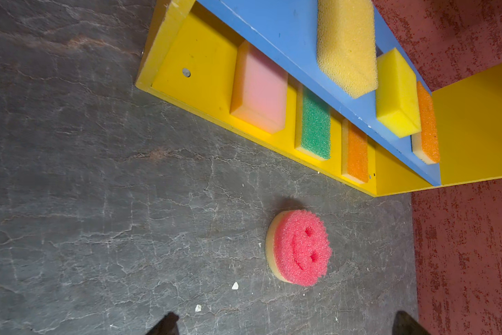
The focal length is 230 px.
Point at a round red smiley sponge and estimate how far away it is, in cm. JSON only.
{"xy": [299, 251], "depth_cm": 32.7}
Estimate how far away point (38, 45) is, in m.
0.199
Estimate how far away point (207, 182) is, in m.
0.284
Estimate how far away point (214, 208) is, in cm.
28.7
